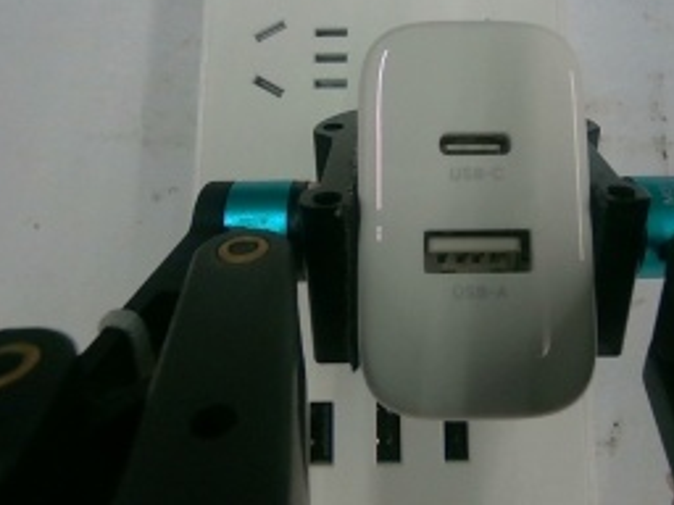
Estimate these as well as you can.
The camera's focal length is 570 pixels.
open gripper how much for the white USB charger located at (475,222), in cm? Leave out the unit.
3
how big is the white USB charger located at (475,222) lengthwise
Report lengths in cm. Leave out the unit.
6
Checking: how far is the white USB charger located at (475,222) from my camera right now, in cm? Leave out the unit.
8
